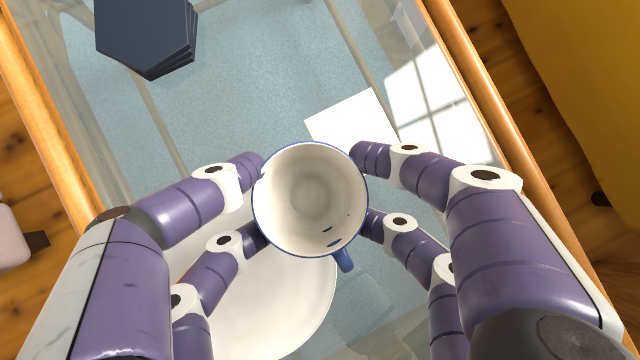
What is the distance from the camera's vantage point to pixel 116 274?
0.070 meters

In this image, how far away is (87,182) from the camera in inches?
11.12

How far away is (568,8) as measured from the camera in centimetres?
52.4

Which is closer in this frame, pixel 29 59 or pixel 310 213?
pixel 310 213

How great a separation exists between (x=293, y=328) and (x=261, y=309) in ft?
0.137

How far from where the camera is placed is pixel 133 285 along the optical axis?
0.224ft

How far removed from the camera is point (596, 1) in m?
0.488

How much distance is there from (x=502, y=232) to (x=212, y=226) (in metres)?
0.270

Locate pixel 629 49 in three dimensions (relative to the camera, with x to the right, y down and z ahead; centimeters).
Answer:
(62.2, -26.2, 47.8)

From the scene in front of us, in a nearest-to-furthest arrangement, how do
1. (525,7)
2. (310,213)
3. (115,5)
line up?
1. (310,213)
2. (115,5)
3. (525,7)

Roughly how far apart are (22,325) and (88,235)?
1.021 metres

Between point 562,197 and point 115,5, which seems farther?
point 562,197

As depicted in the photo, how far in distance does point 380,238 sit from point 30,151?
1.027 meters

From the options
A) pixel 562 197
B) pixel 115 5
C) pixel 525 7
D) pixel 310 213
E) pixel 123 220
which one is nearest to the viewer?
pixel 123 220

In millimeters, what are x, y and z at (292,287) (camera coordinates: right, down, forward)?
(-32, 123, 273)

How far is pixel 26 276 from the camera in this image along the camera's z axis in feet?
2.208

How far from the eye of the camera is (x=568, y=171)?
742mm

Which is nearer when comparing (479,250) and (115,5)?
(479,250)

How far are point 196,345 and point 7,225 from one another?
84.4cm

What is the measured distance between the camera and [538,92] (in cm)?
75.1

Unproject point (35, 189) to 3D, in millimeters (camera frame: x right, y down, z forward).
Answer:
(-819, 27, 685)

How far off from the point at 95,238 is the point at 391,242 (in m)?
0.166

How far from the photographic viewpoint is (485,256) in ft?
0.226
